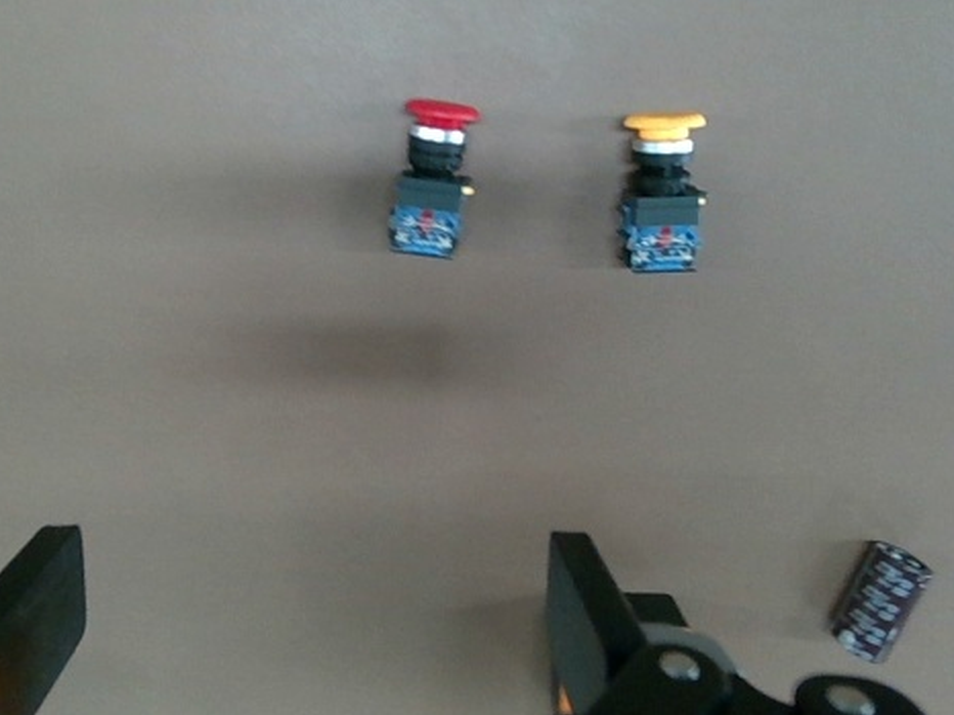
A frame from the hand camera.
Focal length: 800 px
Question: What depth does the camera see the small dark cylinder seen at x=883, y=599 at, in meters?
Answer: Roughly 0.447 m.

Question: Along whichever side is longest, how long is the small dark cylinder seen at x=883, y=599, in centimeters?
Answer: Roughly 6.8 cm.

